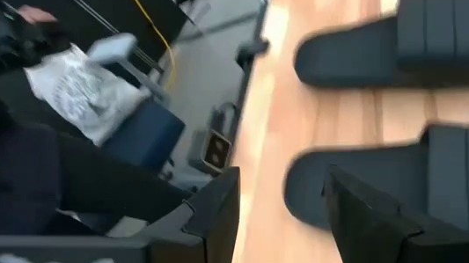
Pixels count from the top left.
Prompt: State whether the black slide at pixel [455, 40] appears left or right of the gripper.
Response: Relative to the end effector, the black slide at pixel [455, 40] falls on the right.

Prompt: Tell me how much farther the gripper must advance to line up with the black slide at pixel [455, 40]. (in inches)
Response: Counting only the direction the gripper points, the black slide at pixel [455, 40] is ahead of the jaw tips by 5.8 in.

